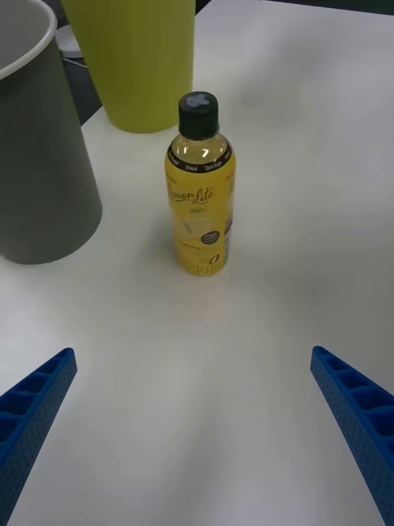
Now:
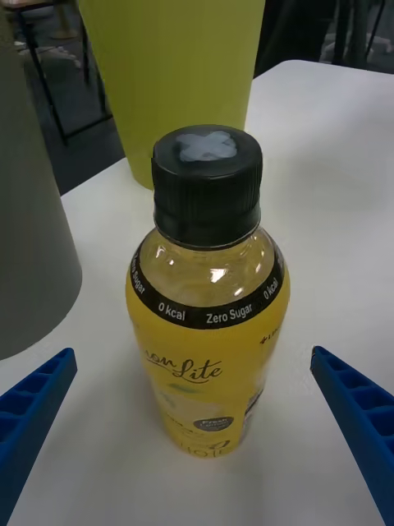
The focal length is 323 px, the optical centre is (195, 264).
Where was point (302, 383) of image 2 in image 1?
[254, 233]
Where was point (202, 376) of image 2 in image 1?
[205, 198]
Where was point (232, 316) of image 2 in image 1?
[215, 166]
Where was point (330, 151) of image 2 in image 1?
[259, 83]
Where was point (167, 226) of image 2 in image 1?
[187, 133]
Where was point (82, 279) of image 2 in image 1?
[101, 200]
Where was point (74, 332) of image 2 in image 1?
[109, 232]
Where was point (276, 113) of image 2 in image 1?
[213, 54]
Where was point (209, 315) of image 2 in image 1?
[206, 166]
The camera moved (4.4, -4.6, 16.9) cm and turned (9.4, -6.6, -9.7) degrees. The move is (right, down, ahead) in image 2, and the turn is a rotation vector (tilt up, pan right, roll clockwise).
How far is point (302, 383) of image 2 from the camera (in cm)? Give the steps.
In image 1: (254, 233)
Lens distortion: small
Without the rotation = (254, 233) rotated by (-9.4, 6.6, 9.7) degrees = (293, 300)
Parallax in y = 300 - 383 = -83 px
Pixels from centre = 300 - 264 = 36 px
Depth = (focal length · move down - pixels from centre · move ahead) / parallax = (323 · (-4.6) - 36 · 16.9) / (-83) = (-1485.8 - 608.4) / (-83) = -2094.2 / (-83) = 25.2 cm
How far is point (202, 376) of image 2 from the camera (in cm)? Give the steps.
In image 1: (205, 198)
Lens distortion: small
Without the rotation = (205, 198) rotated by (-9.4, 6.6, 9.7) degrees = (248, 257)
Parallax in y = 257 - 376 = -119 px
Pixels from centre = 257 - 264 = -7 px
Depth = (focal length · move down - pixels from centre · move ahead) / parallax = (323 · (-4.6) - (-7) · 16.9) / (-119) = (-1485.8 - (-118.3)) / (-119) = -1367.5 / (-119) = 11.5 cm
